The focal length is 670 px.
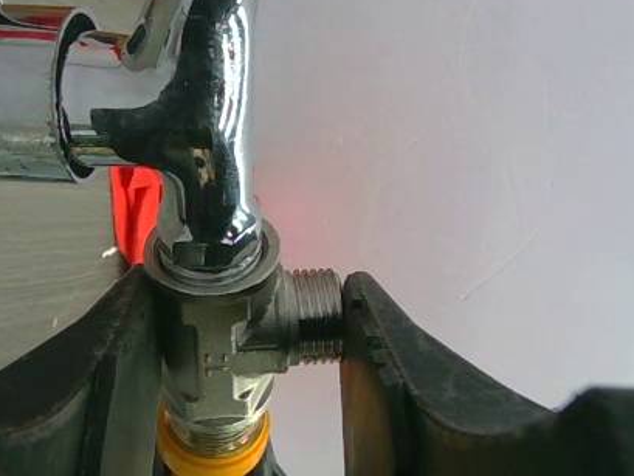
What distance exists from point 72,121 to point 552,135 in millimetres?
767

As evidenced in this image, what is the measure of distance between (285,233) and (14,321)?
0.442 meters

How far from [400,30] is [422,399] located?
0.798 meters

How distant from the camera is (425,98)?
0.822 metres

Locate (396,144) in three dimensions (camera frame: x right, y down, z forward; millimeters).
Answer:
(95, -115, 831)

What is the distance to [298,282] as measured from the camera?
5.25 inches

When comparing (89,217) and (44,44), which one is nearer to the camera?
(44,44)

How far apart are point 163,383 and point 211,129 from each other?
2.41 inches

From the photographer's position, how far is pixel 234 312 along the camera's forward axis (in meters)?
0.122

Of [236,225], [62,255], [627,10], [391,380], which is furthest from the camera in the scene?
[627,10]

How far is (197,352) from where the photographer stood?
12.8cm

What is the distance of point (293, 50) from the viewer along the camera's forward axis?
0.853 metres

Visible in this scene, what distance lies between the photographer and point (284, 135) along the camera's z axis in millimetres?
860

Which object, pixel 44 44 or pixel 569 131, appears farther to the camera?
pixel 569 131

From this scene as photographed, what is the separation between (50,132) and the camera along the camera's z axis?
9.7 cm

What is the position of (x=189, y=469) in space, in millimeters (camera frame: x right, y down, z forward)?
(-30, 53, 155)

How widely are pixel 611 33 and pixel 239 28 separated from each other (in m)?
0.784

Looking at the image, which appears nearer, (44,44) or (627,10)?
(44,44)

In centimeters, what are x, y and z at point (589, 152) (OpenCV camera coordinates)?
(30.7, -9.8, 78.6)

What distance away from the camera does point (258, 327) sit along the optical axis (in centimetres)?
12.8

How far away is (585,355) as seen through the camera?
2.616ft

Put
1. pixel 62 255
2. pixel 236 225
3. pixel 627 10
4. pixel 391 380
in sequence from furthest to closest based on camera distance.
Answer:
pixel 627 10 > pixel 62 255 > pixel 236 225 > pixel 391 380

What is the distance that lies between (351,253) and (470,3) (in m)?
0.333
